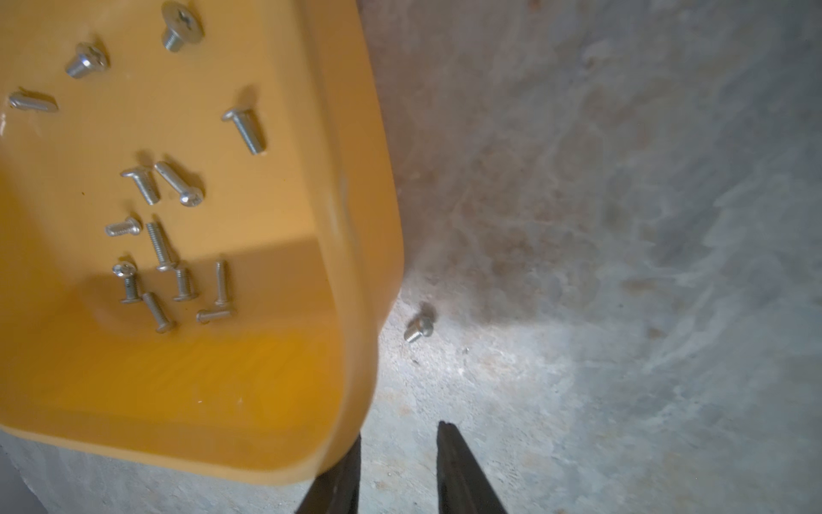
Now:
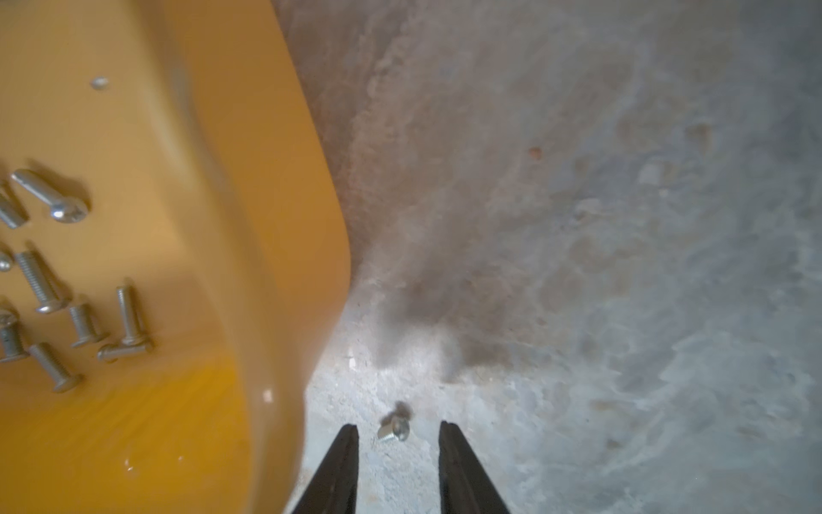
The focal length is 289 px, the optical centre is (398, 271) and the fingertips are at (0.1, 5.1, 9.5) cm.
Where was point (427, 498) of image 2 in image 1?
[457, 408]
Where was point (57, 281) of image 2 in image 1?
[171, 247]
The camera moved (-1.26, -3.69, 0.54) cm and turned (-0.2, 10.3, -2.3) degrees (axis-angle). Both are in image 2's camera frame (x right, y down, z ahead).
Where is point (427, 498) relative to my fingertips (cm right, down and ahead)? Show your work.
In image 1: (457, 408)
Lens distortion: small
Without the rotation = (457, 408) rotated by (0.2, -10.3, 2.3) degrees = (399, 405)
Parallax in y = 405 − 498 = -93 px
Pixels from centre = 405 − 271 = 134 px
Depth = (focal length × move down − pixels from centre × move ahead) / parallax = (289 × (-3.69) − 134 × 0.54) / (-93) = (-1066.41 − 72.36) / (-93) = -1138.77 / (-93) = 12.2 cm
Right of the camera ≈ 1.2 cm
Down from the camera ≈ 8.9 cm
From the fingertips = (right, down, depth) − fingertips = (1.2, 8.9, 12.2) − (0.1, 5.1, 9.5) = (1.1, 3.8, 2.7) cm
Would closing now pinch that exact spot? no
